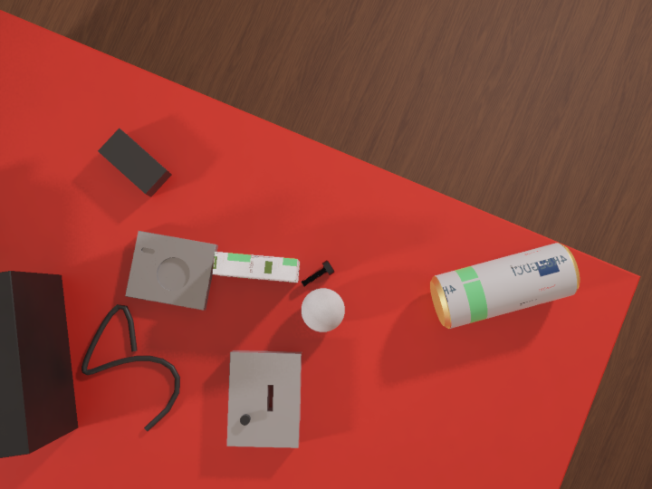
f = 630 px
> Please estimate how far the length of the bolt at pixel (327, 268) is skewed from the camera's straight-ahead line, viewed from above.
~58 degrees.
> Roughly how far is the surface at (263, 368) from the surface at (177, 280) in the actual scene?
~12.5cm.
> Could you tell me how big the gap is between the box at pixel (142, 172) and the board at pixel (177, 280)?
~3.7cm.
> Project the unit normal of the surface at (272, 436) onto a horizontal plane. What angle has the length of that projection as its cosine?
~90 degrees.
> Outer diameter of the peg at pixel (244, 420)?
~1.0cm.
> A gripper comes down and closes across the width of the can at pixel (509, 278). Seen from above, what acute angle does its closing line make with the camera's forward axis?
~15 degrees.
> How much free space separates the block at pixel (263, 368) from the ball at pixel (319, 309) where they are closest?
~2.7cm.
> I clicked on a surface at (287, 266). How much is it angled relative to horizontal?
~0 degrees.
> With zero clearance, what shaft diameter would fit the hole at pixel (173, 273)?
~3.4cm.
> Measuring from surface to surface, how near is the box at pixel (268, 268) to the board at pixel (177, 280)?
~0.8cm.
